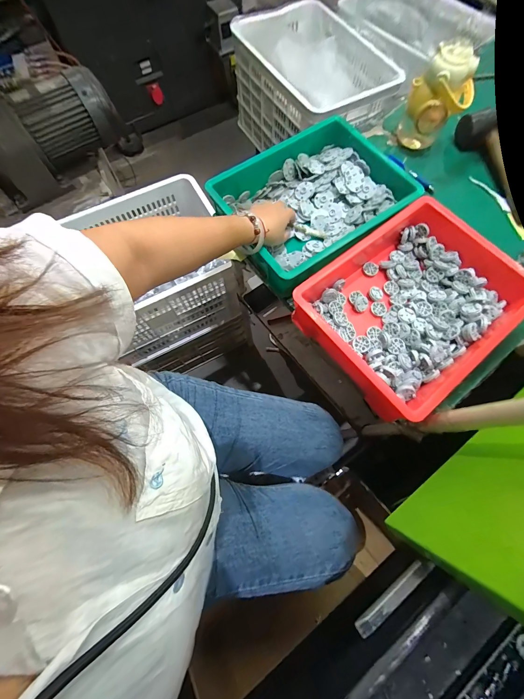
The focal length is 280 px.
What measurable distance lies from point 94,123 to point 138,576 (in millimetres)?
1309

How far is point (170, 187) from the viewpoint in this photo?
0.844 m

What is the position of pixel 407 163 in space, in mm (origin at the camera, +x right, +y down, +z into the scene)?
(363, -463, 690)

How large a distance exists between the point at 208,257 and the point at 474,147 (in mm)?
758

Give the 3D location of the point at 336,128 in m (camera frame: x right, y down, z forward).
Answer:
(0.163, -0.481, 0.605)

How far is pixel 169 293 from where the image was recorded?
2.354ft

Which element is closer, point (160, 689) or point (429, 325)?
point (160, 689)

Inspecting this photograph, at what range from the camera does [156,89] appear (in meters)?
1.681

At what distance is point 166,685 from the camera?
7.31 inches

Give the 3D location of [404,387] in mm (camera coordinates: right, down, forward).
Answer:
(236, 63, 459)

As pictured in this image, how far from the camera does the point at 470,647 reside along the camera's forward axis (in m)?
0.362

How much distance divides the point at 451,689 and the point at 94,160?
1599mm

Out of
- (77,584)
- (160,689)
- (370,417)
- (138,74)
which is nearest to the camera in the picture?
(77,584)

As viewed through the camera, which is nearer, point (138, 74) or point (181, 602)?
point (181, 602)

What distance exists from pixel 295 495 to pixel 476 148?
0.915m

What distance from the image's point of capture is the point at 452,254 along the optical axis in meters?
0.538

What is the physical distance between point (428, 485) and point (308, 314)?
30.5 centimetres

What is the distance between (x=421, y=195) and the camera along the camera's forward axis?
54.2 centimetres

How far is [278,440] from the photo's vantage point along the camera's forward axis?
1.580 ft

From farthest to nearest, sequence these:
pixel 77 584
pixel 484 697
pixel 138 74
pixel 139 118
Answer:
pixel 139 118
pixel 138 74
pixel 484 697
pixel 77 584

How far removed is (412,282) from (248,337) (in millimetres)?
881

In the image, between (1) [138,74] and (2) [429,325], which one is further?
(1) [138,74]

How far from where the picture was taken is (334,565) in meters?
0.419
